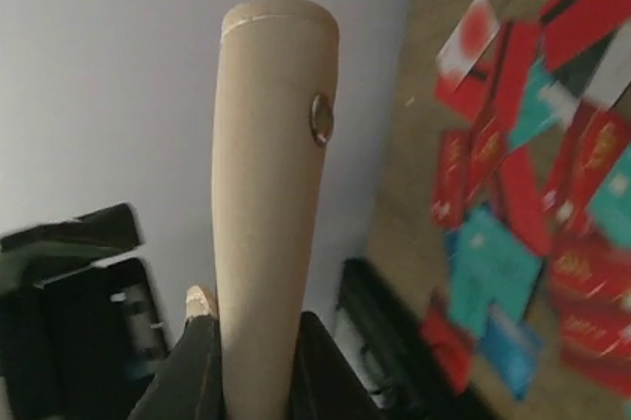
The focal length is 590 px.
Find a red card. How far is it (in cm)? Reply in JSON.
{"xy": [452, 154], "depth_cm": 54.9}
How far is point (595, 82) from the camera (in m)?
0.379
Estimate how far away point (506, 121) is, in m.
0.471
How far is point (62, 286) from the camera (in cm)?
25.2
